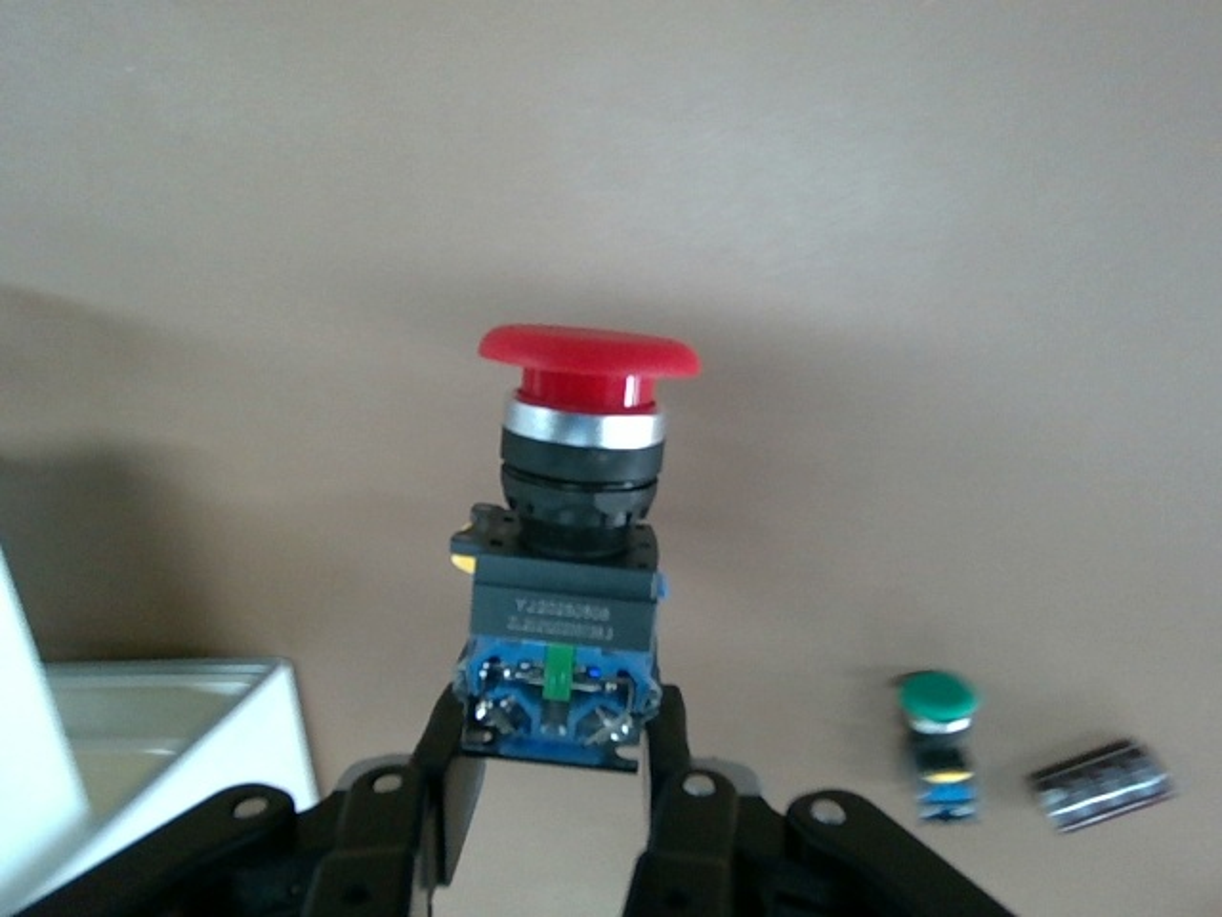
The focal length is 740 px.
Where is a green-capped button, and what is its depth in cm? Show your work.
Pixel: (930, 696)
Edges: (900, 696), (976, 696)
Size in the image = 976 - 900 = 76 px
Physical size ≈ 4.0 cm
Depth = focal length * physical size / size in the image = 740 * 4.0 / 76 = 38.9 cm
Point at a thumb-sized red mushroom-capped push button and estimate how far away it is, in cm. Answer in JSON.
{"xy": [583, 371], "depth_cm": 12.7}
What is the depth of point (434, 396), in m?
0.416
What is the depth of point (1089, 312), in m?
0.359
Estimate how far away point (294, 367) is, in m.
0.423
